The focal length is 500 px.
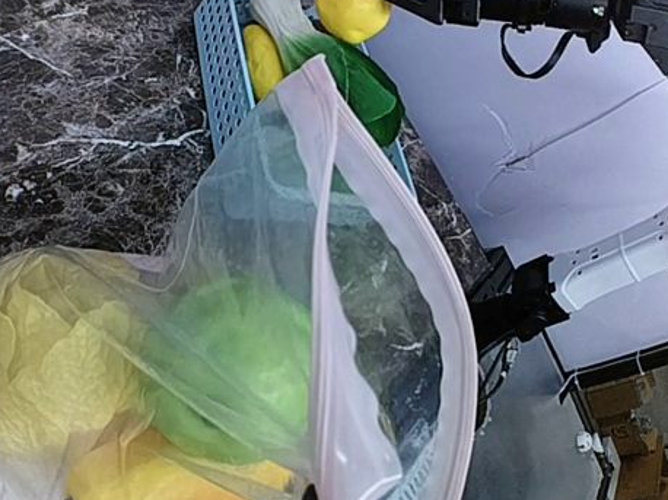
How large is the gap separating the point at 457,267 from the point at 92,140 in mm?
526

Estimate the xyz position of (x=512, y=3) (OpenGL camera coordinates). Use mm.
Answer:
(140, 190, -339)

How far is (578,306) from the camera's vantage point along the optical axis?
566 mm

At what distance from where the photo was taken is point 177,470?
0.569ft

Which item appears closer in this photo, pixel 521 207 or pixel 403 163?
pixel 403 163

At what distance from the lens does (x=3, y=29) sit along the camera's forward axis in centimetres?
35.6

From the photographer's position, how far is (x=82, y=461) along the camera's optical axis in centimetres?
18.1

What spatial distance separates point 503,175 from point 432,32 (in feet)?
0.890

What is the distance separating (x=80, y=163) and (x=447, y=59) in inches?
24.59

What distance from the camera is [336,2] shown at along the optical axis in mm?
386

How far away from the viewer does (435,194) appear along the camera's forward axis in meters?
0.757

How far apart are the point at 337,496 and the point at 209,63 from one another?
1.624ft

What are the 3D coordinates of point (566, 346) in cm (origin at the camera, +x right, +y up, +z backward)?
(42.8, -17.9, -84.3)

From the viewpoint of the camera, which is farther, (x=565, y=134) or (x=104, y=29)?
(x=565, y=134)

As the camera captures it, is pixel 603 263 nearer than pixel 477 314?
Yes

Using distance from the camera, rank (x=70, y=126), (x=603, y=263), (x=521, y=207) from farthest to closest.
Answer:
1. (x=521, y=207)
2. (x=603, y=263)
3. (x=70, y=126)

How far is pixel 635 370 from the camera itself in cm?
76.4

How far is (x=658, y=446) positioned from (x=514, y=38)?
3.298 m

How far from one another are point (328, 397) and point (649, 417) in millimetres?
3703

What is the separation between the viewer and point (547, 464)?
2.357 feet

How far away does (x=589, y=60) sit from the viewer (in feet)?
2.152

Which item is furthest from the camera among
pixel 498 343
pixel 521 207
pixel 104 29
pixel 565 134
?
pixel 521 207

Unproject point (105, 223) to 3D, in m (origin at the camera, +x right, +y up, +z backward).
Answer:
(-0.186, 0.021, -0.379)
